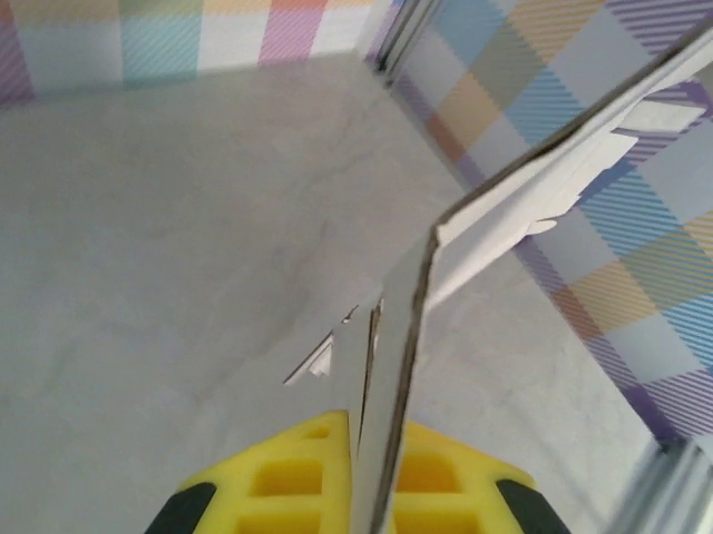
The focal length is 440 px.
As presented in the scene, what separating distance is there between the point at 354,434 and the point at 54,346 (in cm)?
36.9

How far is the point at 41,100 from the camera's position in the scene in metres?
0.442

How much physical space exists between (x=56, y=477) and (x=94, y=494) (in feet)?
0.096

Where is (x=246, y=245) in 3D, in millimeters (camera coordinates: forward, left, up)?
(463, 109, 24)

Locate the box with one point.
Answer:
(513, 223)

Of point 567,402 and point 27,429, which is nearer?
point 27,429

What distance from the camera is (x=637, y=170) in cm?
53.9

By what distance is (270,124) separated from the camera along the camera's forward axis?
55.0 cm

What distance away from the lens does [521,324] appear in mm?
571

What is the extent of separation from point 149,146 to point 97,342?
0.220m

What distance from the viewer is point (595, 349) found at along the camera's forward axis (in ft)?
2.169

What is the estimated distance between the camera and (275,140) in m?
0.542

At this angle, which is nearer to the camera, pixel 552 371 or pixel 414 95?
pixel 552 371

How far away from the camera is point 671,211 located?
0.528 metres

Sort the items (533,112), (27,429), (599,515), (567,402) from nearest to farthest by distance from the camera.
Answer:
(27,429), (599,515), (567,402), (533,112)

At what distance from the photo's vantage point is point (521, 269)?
61.8 cm

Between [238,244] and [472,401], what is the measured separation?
31.0 cm

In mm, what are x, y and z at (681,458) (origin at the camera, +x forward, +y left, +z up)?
(581, -444, -256)
